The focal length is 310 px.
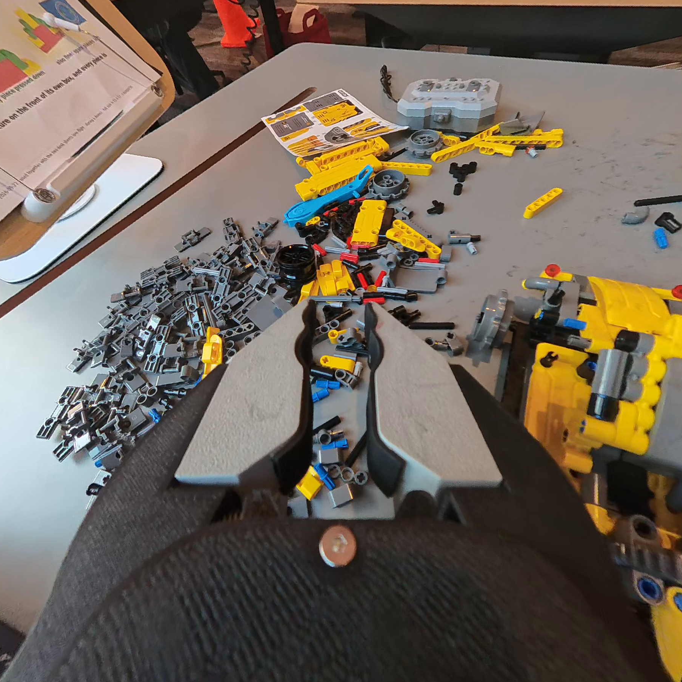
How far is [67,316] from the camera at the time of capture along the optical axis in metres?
0.28

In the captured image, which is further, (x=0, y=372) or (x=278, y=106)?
(x=278, y=106)

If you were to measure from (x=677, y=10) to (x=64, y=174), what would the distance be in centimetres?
63.3

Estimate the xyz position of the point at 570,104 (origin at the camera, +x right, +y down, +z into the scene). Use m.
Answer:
(0.258, -0.267, 0.332)

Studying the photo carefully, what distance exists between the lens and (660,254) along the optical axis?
22.0 cm

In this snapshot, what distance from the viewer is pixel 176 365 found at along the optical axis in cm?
22.8

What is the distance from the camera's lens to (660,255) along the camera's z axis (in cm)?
22.0

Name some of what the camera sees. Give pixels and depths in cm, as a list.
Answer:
- document stand (56, 86): 27.3 cm
- part-built yellow vehicle (627, 362): 10.3 cm

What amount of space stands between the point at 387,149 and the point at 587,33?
12.63 inches

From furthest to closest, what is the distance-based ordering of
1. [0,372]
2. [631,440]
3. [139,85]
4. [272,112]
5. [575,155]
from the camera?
[272,112]
[139,85]
[575,155]
[0,372]
[631,440]

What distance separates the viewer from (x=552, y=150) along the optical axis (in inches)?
11.68

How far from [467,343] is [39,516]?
11.55 inches

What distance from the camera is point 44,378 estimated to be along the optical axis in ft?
0.81

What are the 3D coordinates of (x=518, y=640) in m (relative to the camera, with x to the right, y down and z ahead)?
(0.024, 0.040, 0.042)

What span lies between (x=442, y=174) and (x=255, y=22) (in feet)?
11.19

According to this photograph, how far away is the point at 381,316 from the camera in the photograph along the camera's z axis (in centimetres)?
11.8

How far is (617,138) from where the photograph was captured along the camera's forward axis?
292 millimetres

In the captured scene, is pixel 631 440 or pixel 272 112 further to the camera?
pixel 272 112
